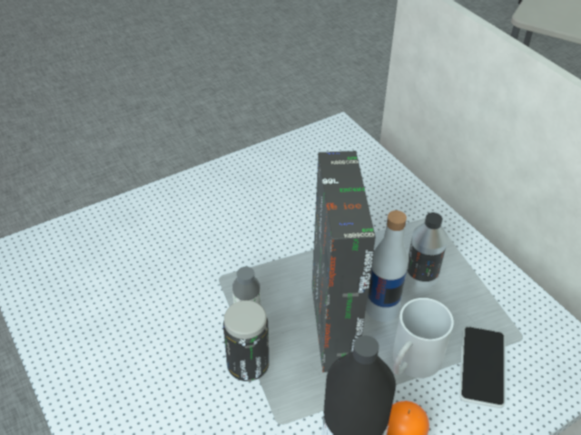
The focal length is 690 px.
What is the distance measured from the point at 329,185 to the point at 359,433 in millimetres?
344

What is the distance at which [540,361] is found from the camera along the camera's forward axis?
3.807ft

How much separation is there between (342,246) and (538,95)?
0.602m

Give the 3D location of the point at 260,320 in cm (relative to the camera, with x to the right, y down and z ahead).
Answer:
(-4.5, 15.7, 105.3)

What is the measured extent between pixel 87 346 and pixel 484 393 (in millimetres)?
662

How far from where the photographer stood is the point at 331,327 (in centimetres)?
105.5

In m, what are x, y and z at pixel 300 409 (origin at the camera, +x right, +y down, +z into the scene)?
(0.017, 0.304, 1.094)

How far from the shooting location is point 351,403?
830 millimetres

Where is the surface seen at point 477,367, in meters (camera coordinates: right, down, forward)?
(0.310, 0.250, 1.141)

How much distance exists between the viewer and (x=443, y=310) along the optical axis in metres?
1.113

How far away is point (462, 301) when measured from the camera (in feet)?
4.103

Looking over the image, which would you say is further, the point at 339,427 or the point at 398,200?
the point at 398,200

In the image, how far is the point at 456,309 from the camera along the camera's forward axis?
4.059 feet

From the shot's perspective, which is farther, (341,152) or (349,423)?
(341,152)

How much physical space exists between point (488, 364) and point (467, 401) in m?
0.082

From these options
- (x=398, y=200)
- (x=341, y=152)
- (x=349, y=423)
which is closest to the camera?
(x=349, y=423)

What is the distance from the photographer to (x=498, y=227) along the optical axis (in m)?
1.536

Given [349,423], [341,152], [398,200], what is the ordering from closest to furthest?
[349,423] → [341,152] → [398,200]

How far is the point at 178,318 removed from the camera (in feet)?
4.002

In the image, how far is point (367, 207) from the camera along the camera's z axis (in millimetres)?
959

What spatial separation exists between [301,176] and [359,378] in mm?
733

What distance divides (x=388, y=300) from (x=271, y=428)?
288mm
